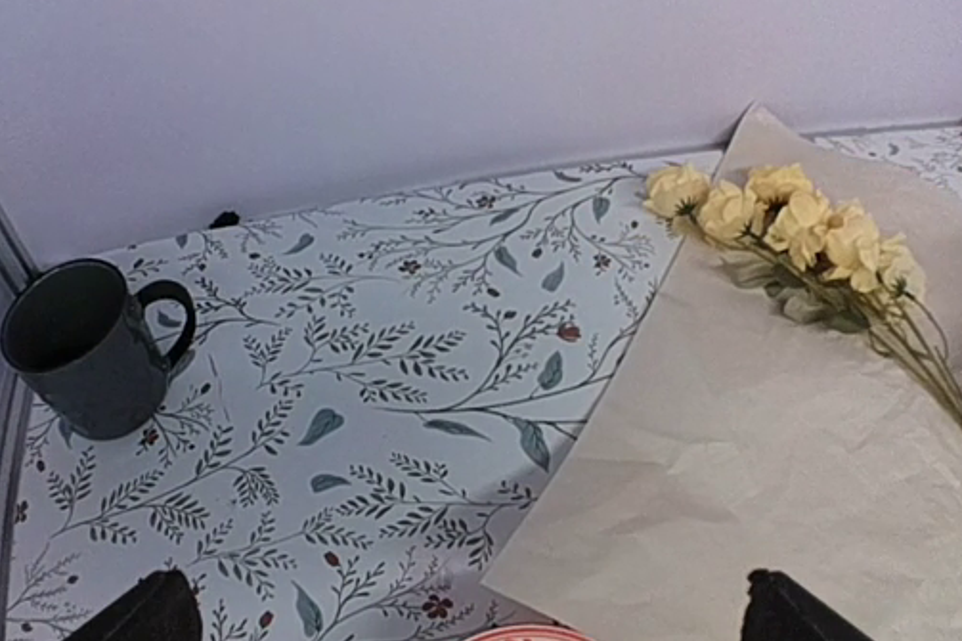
1. Which border of the image, left or right, is farther from the dark mug?
Right
2. After mirroring the image top-to-bottom, on which side of the gripper, right or left, would the dark mug sit?
Left
